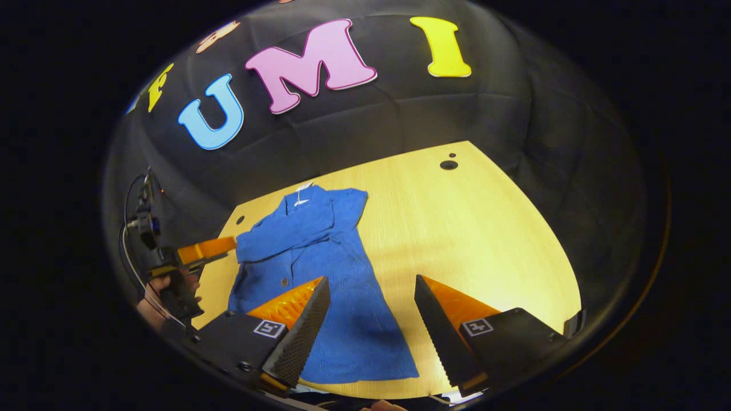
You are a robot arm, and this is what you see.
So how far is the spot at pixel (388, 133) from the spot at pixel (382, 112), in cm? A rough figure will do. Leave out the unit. 9
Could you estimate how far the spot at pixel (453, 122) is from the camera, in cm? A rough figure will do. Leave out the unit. 51
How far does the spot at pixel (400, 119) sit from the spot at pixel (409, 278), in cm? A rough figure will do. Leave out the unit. 52
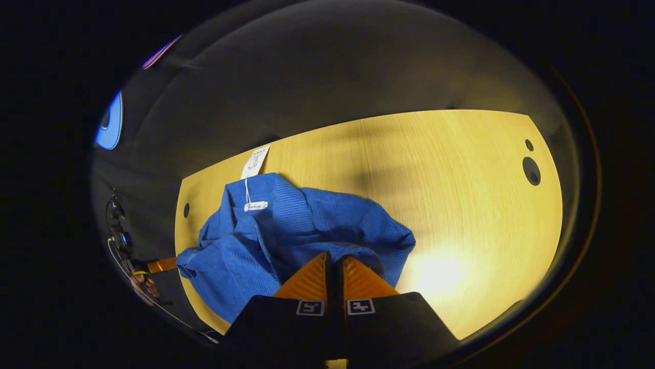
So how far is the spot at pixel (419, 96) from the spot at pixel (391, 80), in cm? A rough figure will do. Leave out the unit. 6
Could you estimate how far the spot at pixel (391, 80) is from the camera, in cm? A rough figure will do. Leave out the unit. 17
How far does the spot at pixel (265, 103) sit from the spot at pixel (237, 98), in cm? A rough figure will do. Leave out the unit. 5
